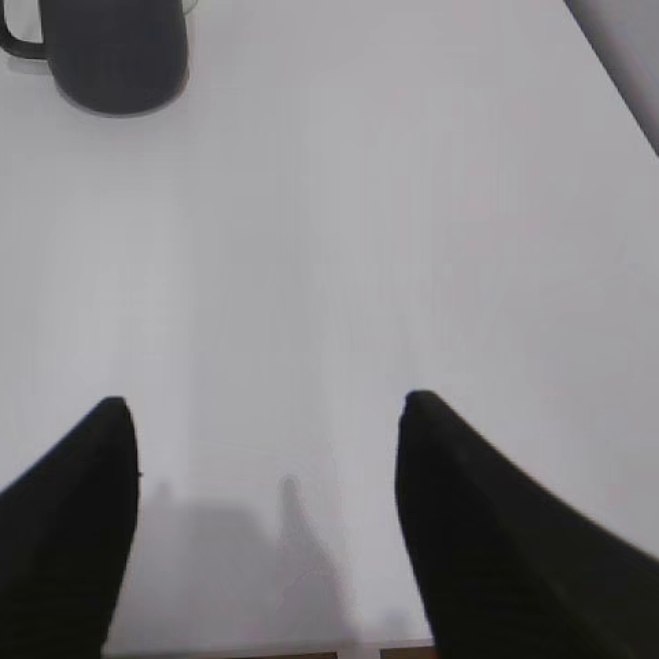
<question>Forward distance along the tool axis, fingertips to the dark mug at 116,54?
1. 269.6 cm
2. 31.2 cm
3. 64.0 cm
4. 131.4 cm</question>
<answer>2</answer>
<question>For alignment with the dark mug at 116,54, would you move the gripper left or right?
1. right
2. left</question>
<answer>2</answer>
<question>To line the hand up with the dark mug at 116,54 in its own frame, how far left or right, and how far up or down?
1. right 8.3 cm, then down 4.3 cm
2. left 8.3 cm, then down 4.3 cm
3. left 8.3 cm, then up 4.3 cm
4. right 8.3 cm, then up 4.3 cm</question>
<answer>3</answer>
